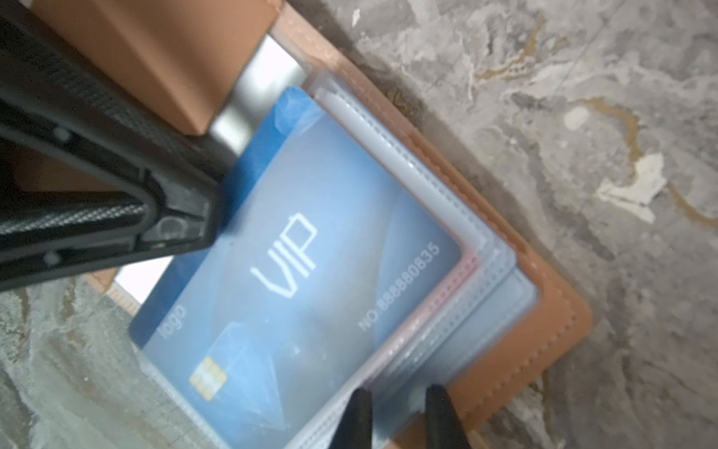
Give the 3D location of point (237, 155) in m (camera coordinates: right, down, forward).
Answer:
(-0.032, -0.018, 0.106)

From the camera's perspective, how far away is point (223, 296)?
0.106 meters

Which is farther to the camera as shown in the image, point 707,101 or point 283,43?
point 283,43

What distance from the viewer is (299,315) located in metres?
0.099

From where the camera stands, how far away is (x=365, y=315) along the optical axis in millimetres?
94

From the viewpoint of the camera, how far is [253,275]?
0.333ft

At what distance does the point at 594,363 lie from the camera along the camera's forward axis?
0.279ft

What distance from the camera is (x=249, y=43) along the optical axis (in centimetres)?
9.6

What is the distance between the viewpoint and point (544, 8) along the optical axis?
7.7 cm

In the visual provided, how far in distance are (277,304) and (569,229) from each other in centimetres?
7.2

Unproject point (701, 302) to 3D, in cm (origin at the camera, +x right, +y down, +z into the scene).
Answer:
(7.2, 1.5, 7.4)

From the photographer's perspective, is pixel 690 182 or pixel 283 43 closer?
pixel 690 182

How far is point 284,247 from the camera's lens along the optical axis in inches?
3.81

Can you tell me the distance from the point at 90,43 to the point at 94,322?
0.095 meters

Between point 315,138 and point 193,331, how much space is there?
0.061 m

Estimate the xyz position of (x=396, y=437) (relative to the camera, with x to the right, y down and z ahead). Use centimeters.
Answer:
(1.0, 5.0, 10.0)

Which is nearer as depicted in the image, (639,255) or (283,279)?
(639,255)

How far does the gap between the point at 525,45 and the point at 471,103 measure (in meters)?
0.017

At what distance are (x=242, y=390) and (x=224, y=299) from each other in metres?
0.024

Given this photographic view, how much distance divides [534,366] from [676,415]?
0.102ft

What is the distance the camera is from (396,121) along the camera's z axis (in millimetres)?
91
